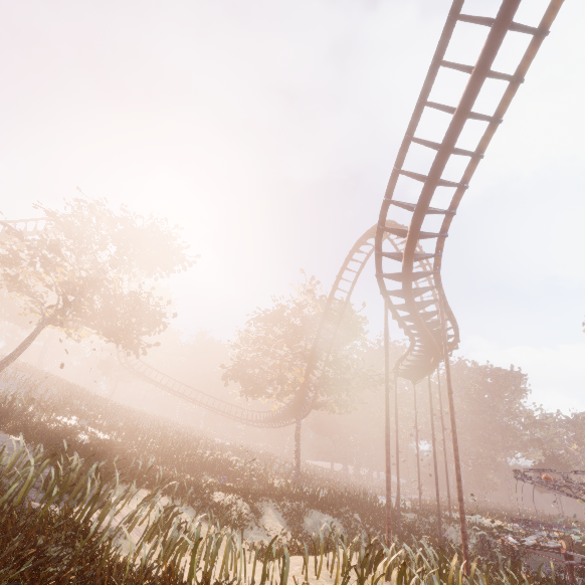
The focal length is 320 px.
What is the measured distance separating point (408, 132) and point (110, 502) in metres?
13.0

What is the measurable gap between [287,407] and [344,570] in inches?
1128

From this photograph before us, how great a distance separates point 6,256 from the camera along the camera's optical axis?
1958cm

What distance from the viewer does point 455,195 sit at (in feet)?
33.8

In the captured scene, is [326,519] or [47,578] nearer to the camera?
[47,578]

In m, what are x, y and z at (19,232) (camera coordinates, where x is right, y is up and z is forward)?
(-15.13, 3.26, 18.01)

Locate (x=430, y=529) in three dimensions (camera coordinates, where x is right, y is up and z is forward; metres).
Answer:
(9.19, -15.77, 20.85)

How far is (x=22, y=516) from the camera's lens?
5.63 m

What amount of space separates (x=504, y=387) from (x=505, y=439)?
1132cm

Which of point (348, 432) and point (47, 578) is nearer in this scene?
point (47, 578)

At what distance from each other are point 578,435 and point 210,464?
76.3 meters

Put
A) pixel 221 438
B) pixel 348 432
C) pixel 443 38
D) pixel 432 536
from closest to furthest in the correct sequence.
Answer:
1. pixel 443 38
2. pixel 432 536
3. pixel 221 438
4. pixel 348 432

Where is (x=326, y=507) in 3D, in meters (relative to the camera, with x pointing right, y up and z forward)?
(1.82, -11.57, 16.92)

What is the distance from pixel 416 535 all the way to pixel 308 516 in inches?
368

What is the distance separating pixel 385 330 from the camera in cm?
1288

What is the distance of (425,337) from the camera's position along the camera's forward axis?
13.9m

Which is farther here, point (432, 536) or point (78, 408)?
point (78, 408)

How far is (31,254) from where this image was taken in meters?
19.0

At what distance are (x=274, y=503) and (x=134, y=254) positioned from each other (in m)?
19.0

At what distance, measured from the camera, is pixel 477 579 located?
10380 millimetres

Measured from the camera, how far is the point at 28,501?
21.1 feet

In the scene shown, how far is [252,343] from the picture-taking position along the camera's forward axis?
3098 cm

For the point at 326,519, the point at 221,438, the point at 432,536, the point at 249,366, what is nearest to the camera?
the point at 326,519
